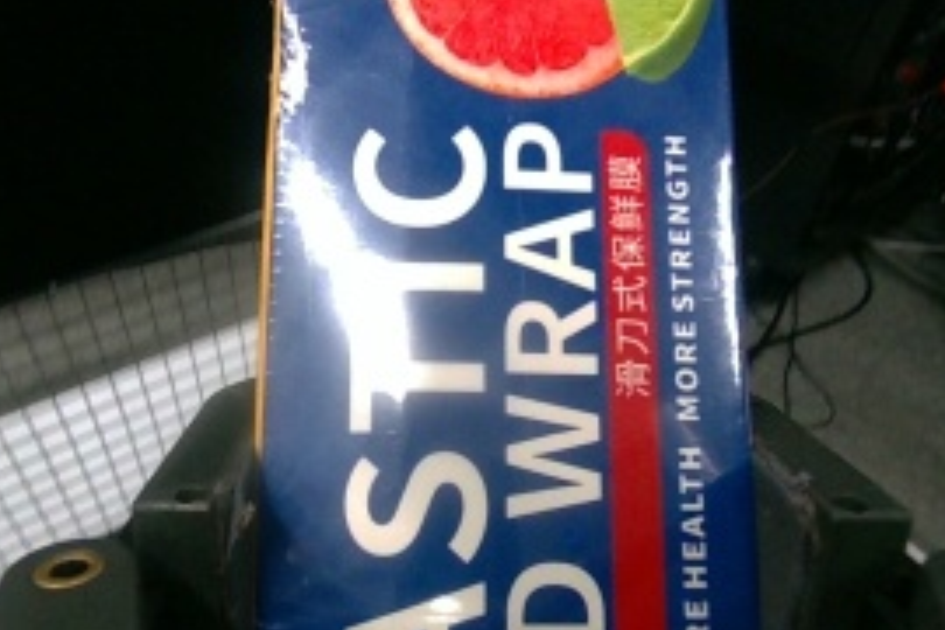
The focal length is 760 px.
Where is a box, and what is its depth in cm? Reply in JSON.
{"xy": [505, 414], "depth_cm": 7.3}
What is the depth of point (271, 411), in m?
0.073
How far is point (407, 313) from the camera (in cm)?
7.5
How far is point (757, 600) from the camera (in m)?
0.072
